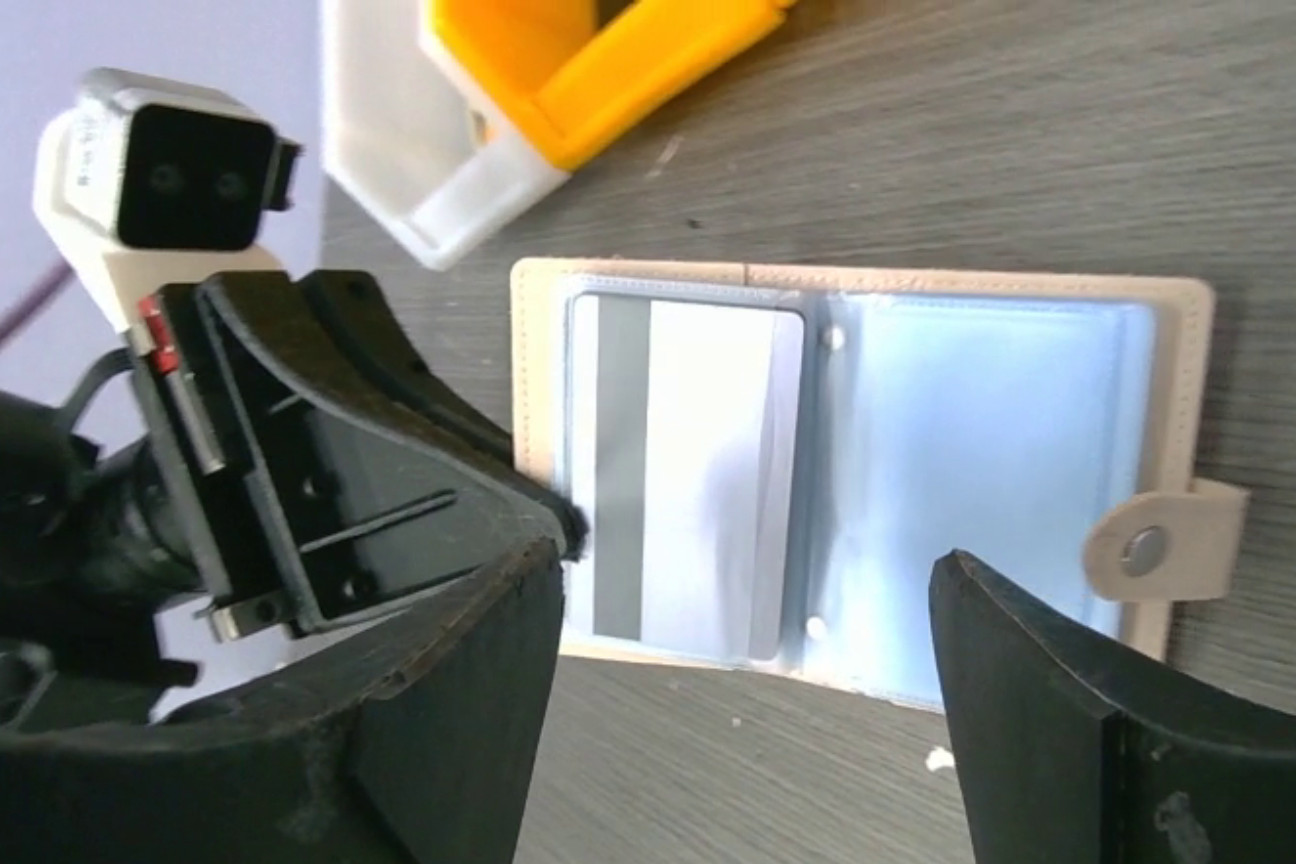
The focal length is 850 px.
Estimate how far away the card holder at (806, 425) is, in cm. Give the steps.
Real span ~ 16.2 cm
Edge pixels: (528, 474), (1245, 498)
Apparent span = sqrt((1245 - 528)**2 + (498 - 474)**2) = 717 px
Distance from the camera = focal length * real span / apparent span = 850 * 16.2 / 717 = 19.2 cm
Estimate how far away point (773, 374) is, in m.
0.195
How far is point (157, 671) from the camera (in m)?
0.289
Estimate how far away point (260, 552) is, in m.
0.228
